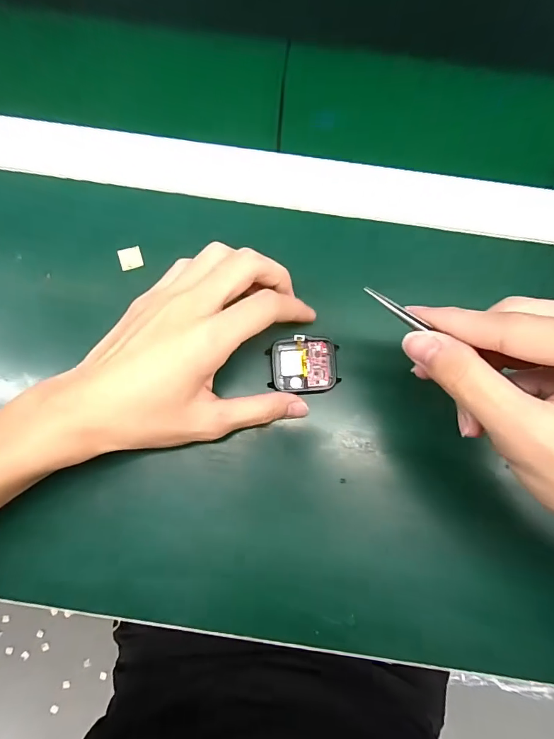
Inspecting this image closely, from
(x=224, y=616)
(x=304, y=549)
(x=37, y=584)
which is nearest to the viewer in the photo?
(x=37, y=584)

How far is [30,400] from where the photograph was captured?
0.23 metres

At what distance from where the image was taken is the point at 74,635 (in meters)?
0.91

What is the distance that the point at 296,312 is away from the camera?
0.858 ft

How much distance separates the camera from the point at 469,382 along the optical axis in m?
0.19

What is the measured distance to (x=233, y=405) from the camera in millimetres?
248

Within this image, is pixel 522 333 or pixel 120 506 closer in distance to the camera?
pixel 522 333

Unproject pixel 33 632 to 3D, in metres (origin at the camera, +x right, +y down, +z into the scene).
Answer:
(-0.588, 0.635, 0.897)

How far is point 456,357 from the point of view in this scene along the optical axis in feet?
0.63

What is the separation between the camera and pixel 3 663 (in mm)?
892

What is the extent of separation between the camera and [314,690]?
34.7 cm

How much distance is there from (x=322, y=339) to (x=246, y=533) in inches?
6.70

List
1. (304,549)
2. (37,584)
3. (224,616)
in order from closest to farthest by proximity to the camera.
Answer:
(37,584)
(224,616)
(304,549)

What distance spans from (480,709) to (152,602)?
1.18 meters

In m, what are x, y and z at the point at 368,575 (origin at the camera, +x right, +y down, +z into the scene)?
(0.073, 0.166, 0.312)

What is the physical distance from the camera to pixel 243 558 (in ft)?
1.03

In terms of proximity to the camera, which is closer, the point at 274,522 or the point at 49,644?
the point at 274,522

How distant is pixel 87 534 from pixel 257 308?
19.1 centimetres

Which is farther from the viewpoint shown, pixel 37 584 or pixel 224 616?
pixel 224 616

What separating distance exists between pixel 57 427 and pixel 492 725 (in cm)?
132.2

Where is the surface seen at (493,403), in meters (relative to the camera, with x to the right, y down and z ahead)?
(0.095, 0.016, 0.181)

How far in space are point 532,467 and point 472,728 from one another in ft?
4.12

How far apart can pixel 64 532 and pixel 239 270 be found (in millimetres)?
207
